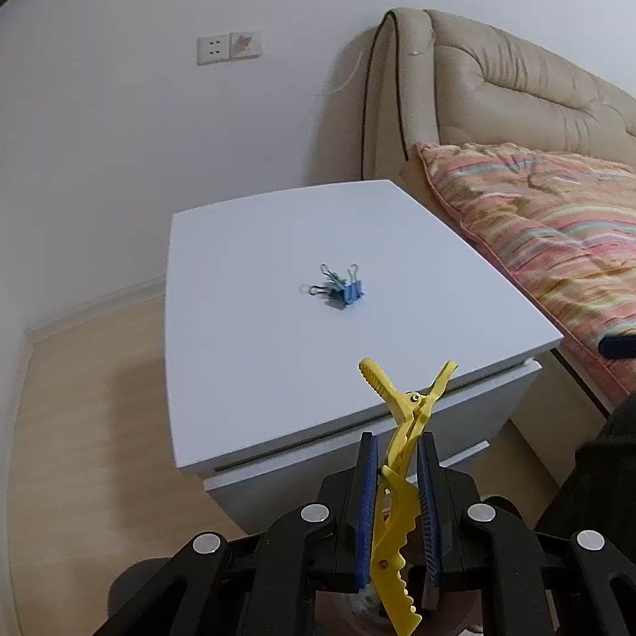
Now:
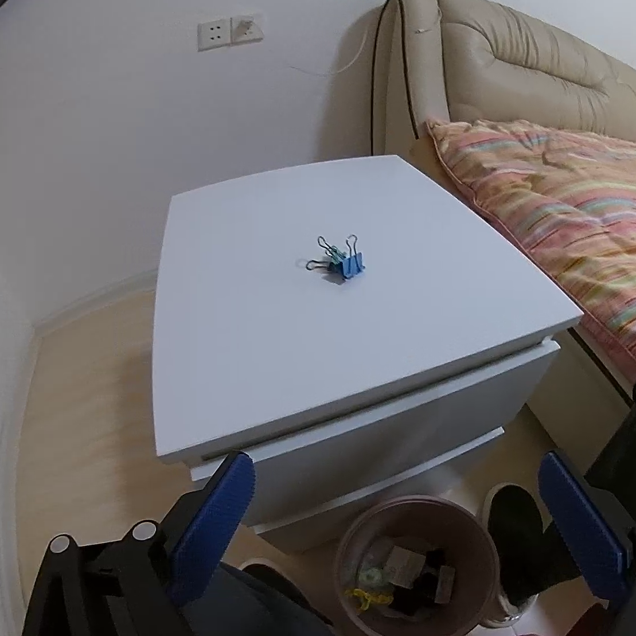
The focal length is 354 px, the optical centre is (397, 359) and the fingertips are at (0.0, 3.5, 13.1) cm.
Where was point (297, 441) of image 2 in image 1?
[301, 454]
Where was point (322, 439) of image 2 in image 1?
[321, 453]
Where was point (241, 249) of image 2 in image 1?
[247, 273]
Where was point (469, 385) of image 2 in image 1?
[457, 403]
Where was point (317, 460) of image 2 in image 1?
[315, 472]
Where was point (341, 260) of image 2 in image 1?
[342, 287]
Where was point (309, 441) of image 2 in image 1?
[310, 454]
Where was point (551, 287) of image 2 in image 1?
[533, 310]
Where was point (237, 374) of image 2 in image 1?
[250, 393]
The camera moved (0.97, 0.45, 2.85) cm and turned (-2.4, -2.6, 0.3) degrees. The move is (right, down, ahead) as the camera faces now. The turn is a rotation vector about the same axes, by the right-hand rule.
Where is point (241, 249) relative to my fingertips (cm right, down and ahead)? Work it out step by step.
Same point in image 1: (247, 273)
Lens distortion: too large to triangulate
Depth by eye ≈ 29.9 cm
Right of the camera ≈ -14.7 cm
Down from the camera ≈ -10.4 cm
Offset = (right, down, depth) - fingertips = (-14.7, -10.4, 29.9) - (0.0, 3.5, 13.1) = (-14.7, -13.9, 16.8) cm
Would closing now pinch that exact spot? no
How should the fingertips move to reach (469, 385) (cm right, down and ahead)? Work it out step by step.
Same point in image 1: (457, 403)
Lens distortion: small
Corrected for the turn = (457, 403) rotated by (2.4, 2.6, -0.3) degrees = (474, 388)
Parallax in x = 474 - 469 = 5 px, too small to triangulate
Depth by eye ≈ 28.2 cm
Right of the camera = (x - centre x) × depth / focal length = (469 - 397) × 28.2 / 354 = 5.7 cm
Down from the camera = (y - centre y) × depth / focal length = (385 - 359) × 28.2 / 354 = 2.1 cm
Offset = (right, down, depth) - fingertips = (5.7, 2.1, 28.2) - (0.0, 3.5, 13.1) = (5.7, -1.4, 15.1) cm
Would closing now pinch that exact spot? no
